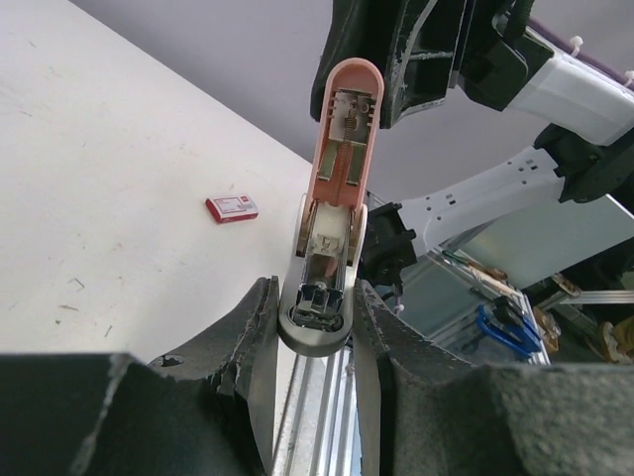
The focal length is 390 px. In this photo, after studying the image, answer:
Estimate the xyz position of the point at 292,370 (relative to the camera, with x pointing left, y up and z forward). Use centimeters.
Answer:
(2.9, -14.9, 45.2)

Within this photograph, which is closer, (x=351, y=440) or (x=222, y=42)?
(x=351, y=440)

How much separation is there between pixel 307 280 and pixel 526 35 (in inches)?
11.10

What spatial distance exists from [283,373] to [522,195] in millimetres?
352

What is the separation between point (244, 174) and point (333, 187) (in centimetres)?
50.7

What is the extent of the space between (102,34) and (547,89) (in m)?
0.674

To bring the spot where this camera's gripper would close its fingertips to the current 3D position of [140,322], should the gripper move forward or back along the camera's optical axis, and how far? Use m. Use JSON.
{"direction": "forward", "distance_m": 0.234}

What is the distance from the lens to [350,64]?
13.8 centimetres

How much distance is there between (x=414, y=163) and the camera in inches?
30.85

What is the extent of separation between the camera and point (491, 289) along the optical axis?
2.793 ft

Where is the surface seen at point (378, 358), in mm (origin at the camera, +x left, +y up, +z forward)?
(-13, -25, 84)

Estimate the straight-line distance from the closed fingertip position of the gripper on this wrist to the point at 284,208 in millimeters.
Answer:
488

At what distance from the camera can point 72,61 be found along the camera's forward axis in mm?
558

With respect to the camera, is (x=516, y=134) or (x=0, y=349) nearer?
(x=0, y=349)

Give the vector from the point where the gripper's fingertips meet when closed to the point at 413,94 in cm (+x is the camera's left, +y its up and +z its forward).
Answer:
(-4.7, 9.0, 4.1)

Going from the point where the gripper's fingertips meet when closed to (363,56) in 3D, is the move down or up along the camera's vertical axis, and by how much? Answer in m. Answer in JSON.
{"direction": "up", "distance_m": 0.093}

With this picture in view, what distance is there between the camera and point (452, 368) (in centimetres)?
6.9

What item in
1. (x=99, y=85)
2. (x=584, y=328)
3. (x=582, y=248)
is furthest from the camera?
(x=584, y=328)

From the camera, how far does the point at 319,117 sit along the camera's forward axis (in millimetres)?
155

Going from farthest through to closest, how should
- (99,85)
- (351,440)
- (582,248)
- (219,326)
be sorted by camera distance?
(582,248) → (99,85) → (351,440) → (219,326)

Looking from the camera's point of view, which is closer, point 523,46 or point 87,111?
point 523,46

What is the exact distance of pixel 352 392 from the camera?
1.577ft

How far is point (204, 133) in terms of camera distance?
24.91 inches

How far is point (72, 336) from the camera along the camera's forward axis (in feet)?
1.118

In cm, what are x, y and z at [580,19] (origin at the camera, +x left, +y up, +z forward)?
(-39.9, 33.8, 58.5)

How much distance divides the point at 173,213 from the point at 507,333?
2.157 ft

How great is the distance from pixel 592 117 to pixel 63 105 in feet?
2.025
